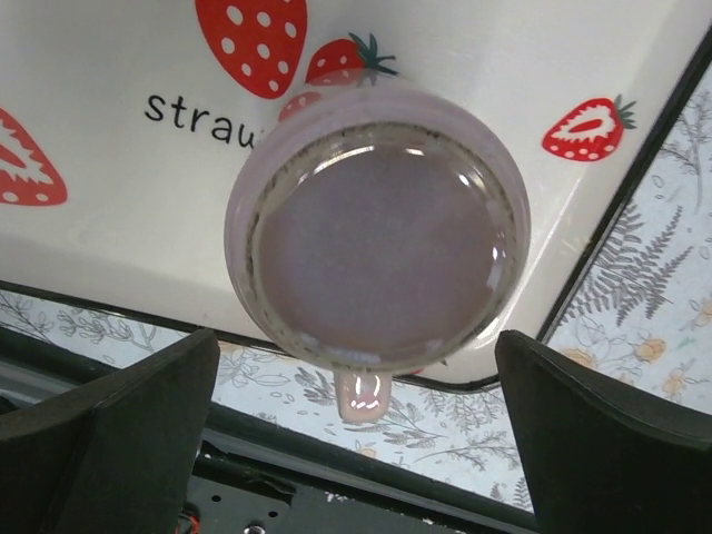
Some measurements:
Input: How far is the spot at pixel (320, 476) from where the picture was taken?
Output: 326 mm
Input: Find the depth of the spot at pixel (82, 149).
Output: 221 mm
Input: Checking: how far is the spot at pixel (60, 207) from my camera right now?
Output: 231 mm
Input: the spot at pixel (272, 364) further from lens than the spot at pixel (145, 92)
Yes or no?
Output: yes
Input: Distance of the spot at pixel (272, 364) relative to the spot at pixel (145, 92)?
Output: 157 mm
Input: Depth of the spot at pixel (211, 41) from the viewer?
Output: 206 mm
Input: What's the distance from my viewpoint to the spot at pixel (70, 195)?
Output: 229 mm
